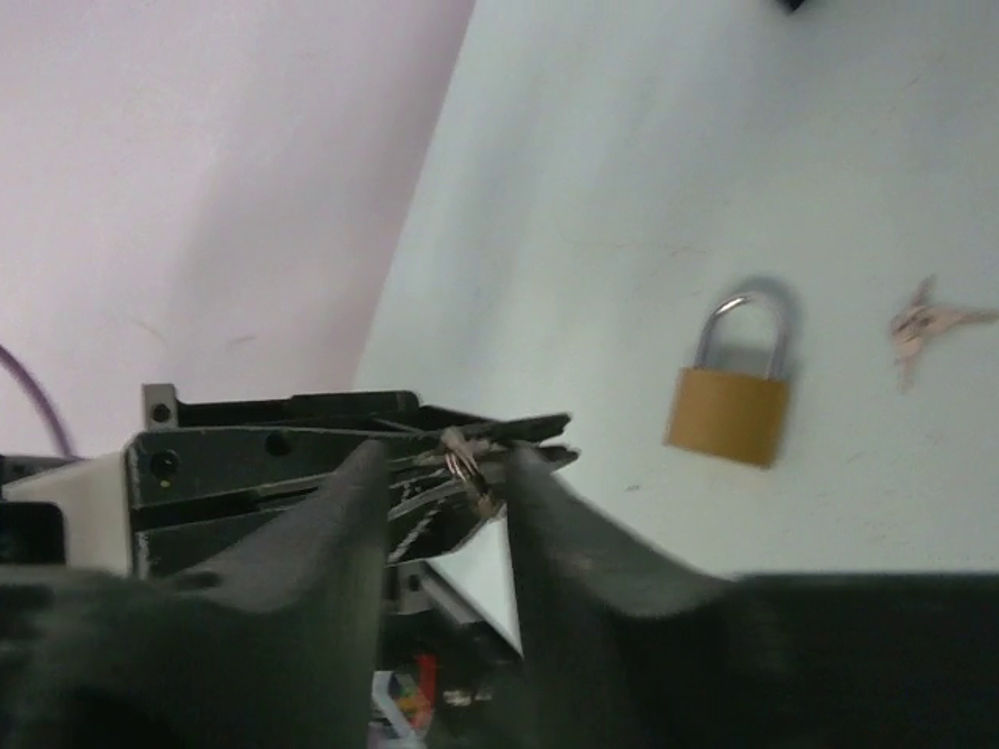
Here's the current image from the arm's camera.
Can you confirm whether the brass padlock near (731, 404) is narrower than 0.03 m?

no

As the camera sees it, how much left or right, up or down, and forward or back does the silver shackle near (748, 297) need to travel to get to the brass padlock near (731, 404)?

left 0.019 m / down 0.064 m / back 0.019 m

